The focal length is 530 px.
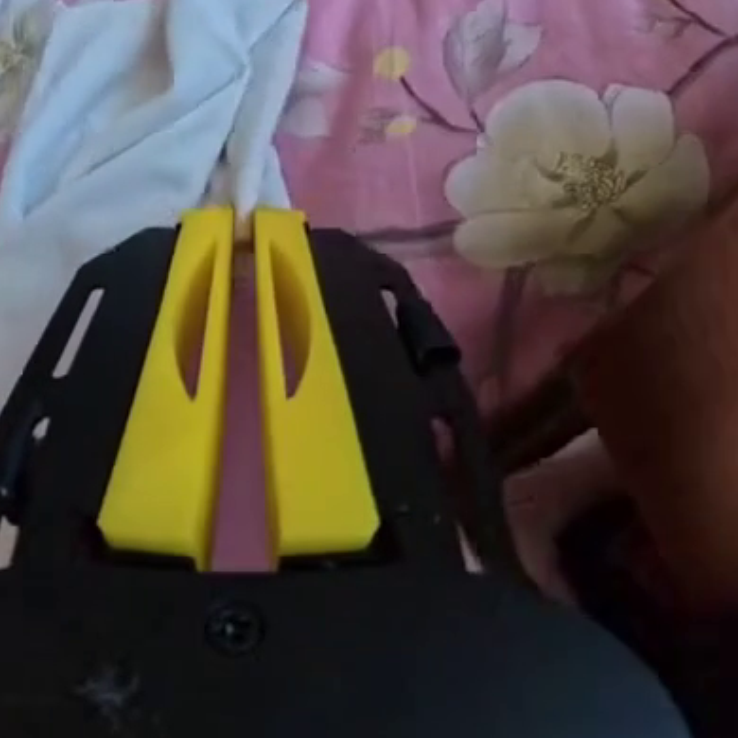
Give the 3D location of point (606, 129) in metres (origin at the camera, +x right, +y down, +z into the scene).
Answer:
(0.102, -0.090, 0.199)

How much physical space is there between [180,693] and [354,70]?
22.7 centimetres

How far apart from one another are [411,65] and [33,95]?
0.607 feet

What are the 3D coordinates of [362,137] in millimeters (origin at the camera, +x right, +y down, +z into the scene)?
(0, -94, 207)

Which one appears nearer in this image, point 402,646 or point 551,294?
point 402,646

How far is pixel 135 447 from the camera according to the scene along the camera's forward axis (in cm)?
6.9

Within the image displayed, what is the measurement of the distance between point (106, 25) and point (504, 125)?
0.635 feet

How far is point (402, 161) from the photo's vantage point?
205mm

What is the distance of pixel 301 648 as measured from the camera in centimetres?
5.2

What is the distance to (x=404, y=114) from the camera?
20.5 cm

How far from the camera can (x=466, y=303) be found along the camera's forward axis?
0.203 metres

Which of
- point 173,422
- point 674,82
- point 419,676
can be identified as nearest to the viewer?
point 419,676

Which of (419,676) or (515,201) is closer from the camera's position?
(419,676)

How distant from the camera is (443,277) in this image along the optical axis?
203mm

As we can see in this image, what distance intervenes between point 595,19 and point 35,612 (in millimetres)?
272

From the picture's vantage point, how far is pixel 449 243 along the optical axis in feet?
0.668

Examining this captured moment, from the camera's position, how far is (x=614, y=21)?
0.652 ft

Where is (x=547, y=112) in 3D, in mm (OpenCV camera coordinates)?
(78, -99, 200)

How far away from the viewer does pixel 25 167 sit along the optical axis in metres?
0.202

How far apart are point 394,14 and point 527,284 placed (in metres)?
0.134

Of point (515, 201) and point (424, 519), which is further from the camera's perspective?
point (515, 201)

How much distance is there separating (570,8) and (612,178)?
3.29 inches

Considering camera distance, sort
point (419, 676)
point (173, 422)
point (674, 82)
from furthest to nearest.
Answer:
1. point (674, 82)
2. point (173, 422)
3. point (419, 676)
